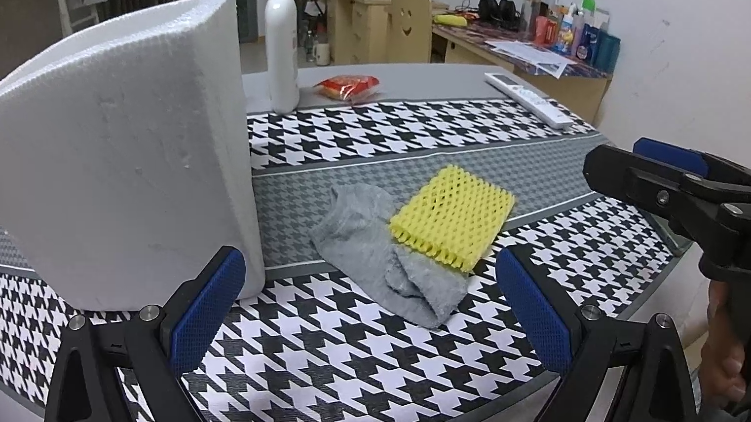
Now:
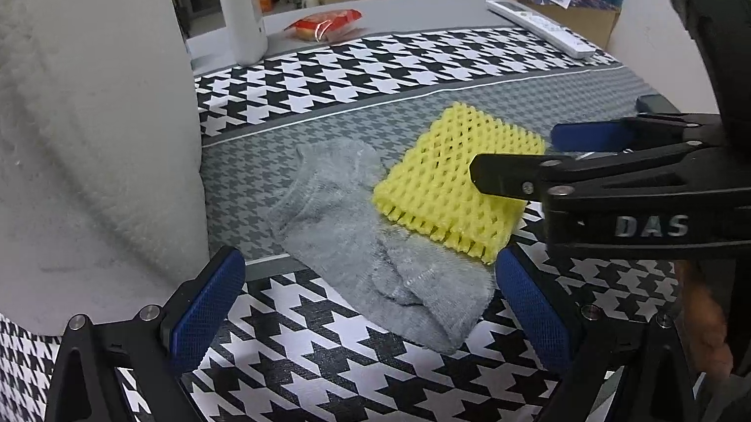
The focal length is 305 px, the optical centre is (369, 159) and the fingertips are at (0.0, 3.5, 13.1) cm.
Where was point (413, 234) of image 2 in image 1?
[414, 251]
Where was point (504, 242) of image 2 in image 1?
[476, 258]
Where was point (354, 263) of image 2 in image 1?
[372, 268]
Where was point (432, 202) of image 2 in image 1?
[429, 230]
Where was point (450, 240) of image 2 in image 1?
[440, 256]
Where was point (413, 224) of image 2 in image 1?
[415, 244]
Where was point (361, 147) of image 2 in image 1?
[379, 191]
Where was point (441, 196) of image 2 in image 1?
[436, 227]
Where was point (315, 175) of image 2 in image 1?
[347, 207]
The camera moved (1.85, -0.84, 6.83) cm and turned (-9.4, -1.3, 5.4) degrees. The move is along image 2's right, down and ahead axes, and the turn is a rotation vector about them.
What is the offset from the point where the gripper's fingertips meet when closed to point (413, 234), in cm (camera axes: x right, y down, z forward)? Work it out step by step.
In image 1: (414, 251)
Lens distortion: small
Corrected for the turn = (414, 251) rotated by (9.4, 1.3, -5.4) degrees = (425, 194)
Parallax in y = 194 − 234 = -40 px
Pixels from centre = 194 − 159 = 35 px
Depth = (focal length × move down − pixels from centre × move ahead) / parallax = (305 × (-0.84) − 35 × 6.83) / (-40) = (-256.2 − 239.05) / (-40) = -495.25 / (-40) = 12.4 cm
Right of the camera ≈ 1.8 cm
Down from the camera ≈ 3.2 cm
Offset = (right, down, depth) − fingertips = (1.8, 3.2, 12.4) − (0.0, 3.5, 13.1) = (1.8, -0.3, -0.7) cm
Would closing now pinch that exact spot? yes
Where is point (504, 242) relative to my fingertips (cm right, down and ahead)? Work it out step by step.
In image 1: (476, 258)
Lens distortion: too large to triangulate
Estimated depth ≈ 12.1 cm
Right of the camera ≈ 5.9 cm
Down from the camera ≈ 3.7 cm
Offset = (right, down, depth) − fingertips = (5.9, 3.7, 12.1) − (0.0, 3.5, 13.1) = (5.9, 0.2, -1.0) cm
Would closing now pinch that exact spot? no
